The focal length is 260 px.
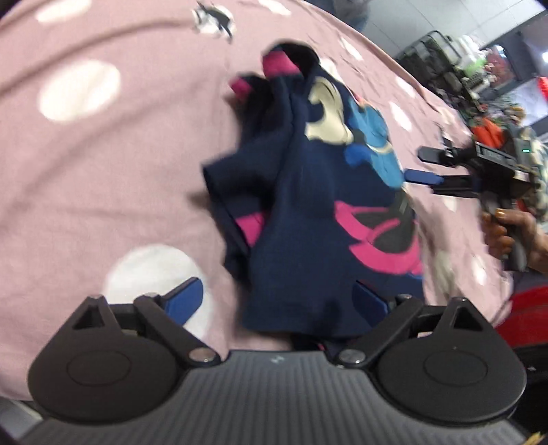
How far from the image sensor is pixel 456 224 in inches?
16.60

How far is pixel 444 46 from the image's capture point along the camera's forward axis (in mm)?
899

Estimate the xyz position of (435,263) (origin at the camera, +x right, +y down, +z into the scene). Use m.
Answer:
(0.249, 0.061, 0.335)

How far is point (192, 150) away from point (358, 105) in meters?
0.193

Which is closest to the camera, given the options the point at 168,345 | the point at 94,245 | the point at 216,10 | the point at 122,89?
the point at 168,345

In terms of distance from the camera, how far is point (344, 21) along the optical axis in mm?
729

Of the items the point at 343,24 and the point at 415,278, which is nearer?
the point at 415,278

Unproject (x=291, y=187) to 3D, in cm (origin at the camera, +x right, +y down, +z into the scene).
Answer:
(1.2, -2.5, 17.7)

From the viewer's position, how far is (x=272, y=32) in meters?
0.287

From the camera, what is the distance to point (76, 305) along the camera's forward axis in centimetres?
10.4

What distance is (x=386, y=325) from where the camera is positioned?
7.4 centimetres

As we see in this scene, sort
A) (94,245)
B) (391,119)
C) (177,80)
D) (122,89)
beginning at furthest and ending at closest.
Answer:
(391,119) > (177,80) > (122,89) > (94,245)

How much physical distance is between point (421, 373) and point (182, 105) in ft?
0.712

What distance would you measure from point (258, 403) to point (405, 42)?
5.793 feet

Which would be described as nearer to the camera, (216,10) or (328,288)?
(328,288)

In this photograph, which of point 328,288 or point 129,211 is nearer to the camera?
point 129,211

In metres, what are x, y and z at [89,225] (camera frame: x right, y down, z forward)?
(-0.108, 0.001, 0.121)

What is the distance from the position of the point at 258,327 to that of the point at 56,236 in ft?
0.447

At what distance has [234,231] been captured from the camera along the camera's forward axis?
170 millimetres

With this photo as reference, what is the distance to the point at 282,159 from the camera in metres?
0.176

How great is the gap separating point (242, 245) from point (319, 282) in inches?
2.44

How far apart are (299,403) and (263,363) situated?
16 mm

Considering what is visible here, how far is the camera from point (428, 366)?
0.162 ft
